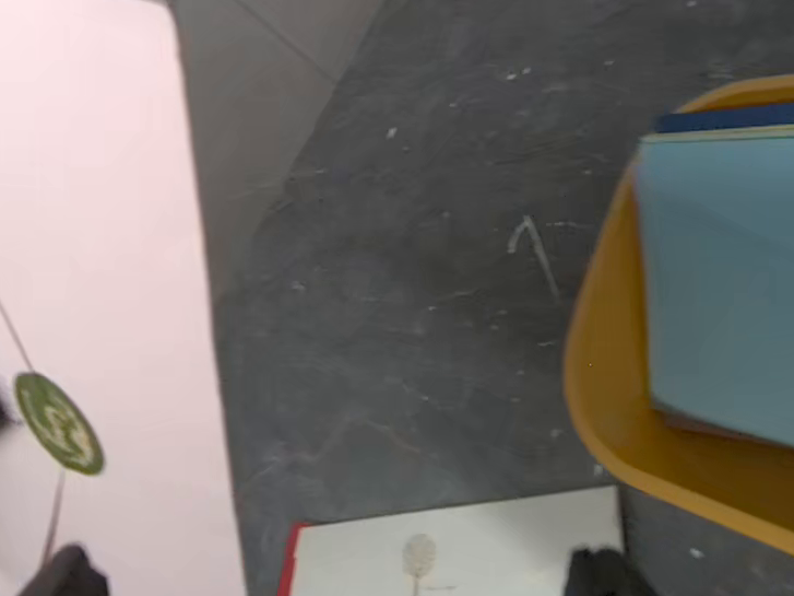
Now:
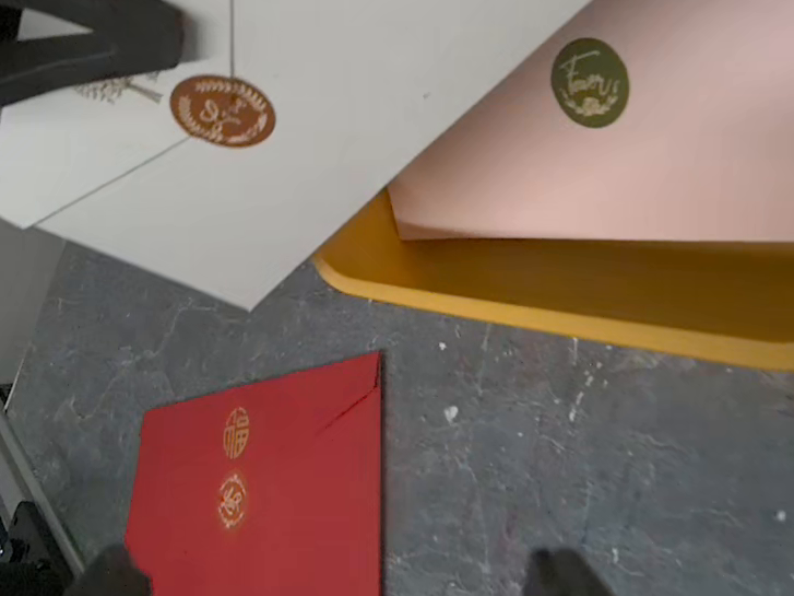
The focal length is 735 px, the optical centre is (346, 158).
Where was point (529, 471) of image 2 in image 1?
out of view
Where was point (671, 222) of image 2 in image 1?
out of view
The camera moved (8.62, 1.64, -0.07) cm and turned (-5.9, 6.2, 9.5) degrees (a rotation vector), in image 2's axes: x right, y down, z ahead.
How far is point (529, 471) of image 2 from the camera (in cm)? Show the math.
Same point in image 1: out of view, so can't triangulate
Depth by eye ~ 27.5 cm
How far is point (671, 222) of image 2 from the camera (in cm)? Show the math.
Same point in image 1: out of view, so can't triangulate
Depth by eye ~ 23.1 cm
